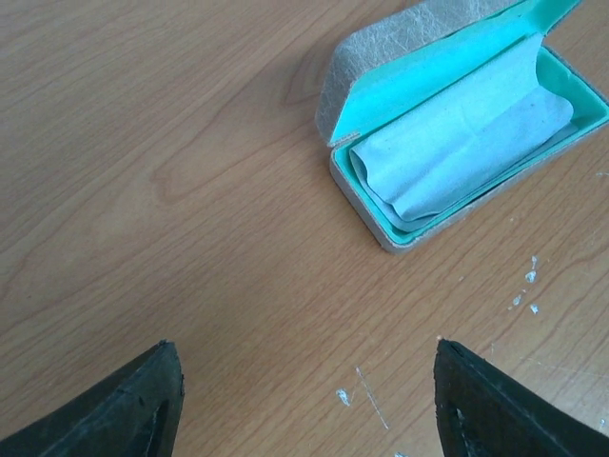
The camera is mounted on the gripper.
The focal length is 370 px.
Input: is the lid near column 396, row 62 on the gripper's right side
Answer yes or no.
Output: Yes
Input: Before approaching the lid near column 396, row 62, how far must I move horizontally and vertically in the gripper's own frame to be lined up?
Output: Right: 3.4 cm and up: 7.0 cm
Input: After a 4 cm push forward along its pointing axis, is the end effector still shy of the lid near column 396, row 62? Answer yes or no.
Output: Yes
